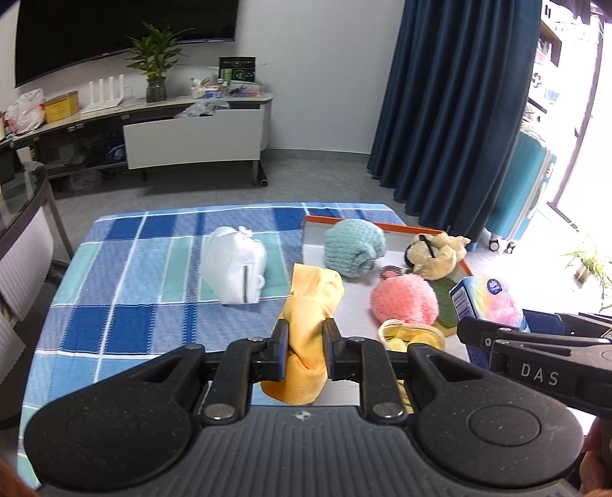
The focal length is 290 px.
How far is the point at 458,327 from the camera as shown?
0.170 meters

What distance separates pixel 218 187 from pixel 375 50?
1.204 meters

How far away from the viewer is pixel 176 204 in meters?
1.190

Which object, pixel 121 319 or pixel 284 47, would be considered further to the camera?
pixel 284 47

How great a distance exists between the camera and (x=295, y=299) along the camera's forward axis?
0.160 metres

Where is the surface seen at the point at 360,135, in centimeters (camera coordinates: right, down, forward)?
(35.5, -81.2, 168.9)

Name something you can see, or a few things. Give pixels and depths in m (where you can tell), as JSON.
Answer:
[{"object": "pouch", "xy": [413, 337]}, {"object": "cloth", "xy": [308, 306], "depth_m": 0.155}]

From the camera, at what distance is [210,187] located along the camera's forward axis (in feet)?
4.364

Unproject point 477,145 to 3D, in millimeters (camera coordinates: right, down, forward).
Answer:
(689, -463, 920)

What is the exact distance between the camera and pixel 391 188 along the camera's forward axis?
5.196 ft

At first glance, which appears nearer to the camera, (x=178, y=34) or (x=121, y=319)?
(x=121, y=319)

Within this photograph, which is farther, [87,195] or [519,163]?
[87,195]

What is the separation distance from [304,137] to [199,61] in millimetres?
787

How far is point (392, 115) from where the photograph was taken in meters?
1.394

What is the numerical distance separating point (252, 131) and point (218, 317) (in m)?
1.009

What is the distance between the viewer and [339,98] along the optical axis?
1.494 meters

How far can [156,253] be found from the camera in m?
0.373

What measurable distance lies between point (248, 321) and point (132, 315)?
14.1cm
